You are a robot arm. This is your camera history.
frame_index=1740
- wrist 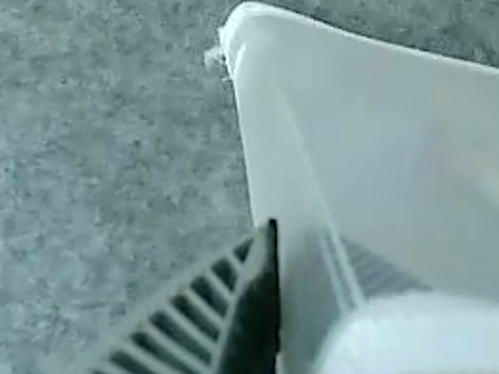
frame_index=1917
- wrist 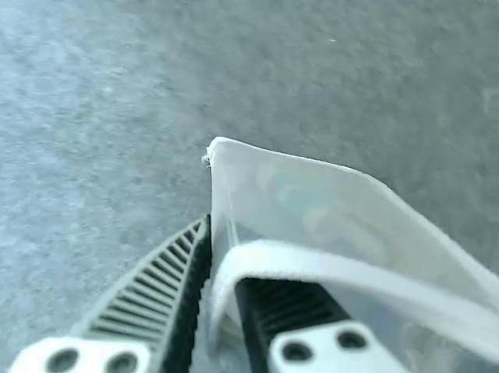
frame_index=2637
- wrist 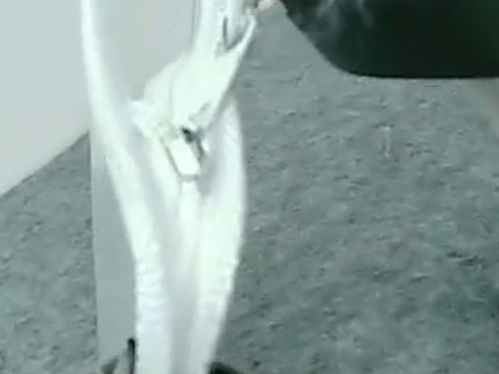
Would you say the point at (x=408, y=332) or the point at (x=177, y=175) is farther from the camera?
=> point at (x=408, y=332)
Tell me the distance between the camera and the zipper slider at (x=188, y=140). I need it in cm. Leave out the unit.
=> 12.4
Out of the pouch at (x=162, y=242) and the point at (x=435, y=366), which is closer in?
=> pouch at (x=162, y=242)
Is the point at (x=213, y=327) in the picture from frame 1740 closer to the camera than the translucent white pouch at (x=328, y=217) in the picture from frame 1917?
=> yep
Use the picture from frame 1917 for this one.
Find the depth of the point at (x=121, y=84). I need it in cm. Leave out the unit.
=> 28.1
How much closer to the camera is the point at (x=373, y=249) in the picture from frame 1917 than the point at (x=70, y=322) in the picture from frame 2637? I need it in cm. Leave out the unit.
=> 8.3
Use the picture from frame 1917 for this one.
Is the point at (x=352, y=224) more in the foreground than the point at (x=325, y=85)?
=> yep
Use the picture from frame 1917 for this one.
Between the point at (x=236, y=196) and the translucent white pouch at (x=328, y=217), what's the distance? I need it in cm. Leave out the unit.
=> 6.8
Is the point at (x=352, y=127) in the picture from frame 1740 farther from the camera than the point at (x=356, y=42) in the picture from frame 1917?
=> nope
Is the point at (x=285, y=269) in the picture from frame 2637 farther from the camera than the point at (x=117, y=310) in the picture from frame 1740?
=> yep
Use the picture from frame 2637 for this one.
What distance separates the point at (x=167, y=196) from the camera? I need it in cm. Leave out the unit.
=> 12.2
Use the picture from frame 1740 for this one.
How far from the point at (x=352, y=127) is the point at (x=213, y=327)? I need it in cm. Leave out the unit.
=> 14.7
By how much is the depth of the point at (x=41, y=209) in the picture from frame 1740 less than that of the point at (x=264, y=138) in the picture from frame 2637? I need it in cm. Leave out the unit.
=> 11.2
